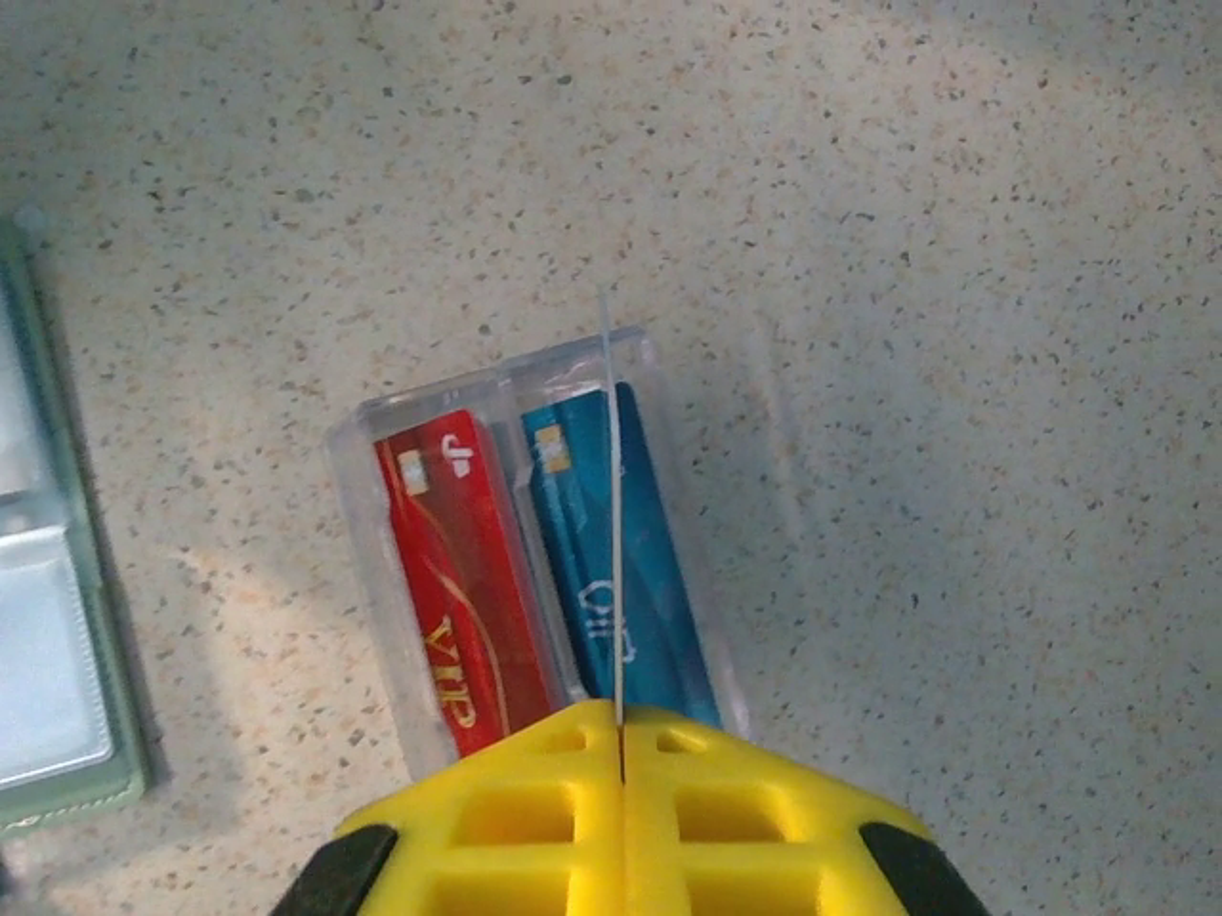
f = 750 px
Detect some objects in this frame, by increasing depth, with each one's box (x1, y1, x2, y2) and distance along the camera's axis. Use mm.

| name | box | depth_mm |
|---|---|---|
| clear plastic card case | [328, 328, 748, 779] | 176 |
| red card | [376, 410, 552, 756] | 177 |
| blue card | [523, 382, 720, 727] | 179 |
| green plastic case | [0, 219, 149, 840] | 195 |

